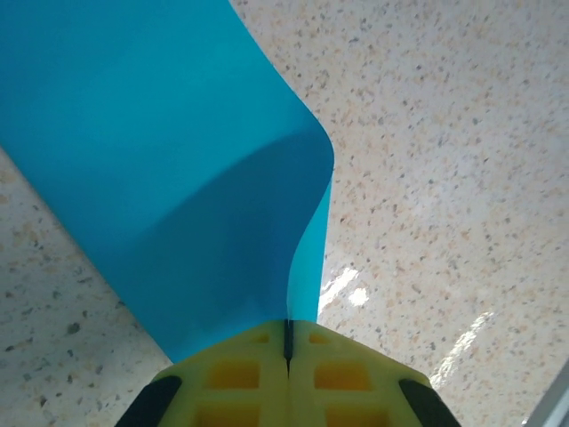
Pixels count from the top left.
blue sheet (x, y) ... [178, 178]
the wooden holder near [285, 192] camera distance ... not in view
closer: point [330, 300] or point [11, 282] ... point [11, 282]
